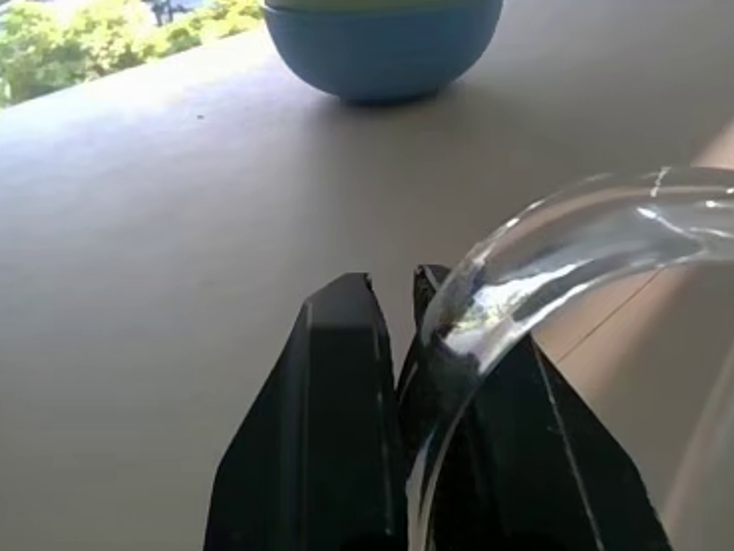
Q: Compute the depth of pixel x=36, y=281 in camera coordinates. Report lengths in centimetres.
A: 25.6 cm
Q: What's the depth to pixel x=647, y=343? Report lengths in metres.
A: 0.195 m
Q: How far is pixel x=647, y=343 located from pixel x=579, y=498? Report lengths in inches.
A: 5.5 in
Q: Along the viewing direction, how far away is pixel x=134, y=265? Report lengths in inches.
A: 10.2 in
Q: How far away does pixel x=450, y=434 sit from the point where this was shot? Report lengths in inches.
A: 2.8 in
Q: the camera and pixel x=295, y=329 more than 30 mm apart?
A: yes
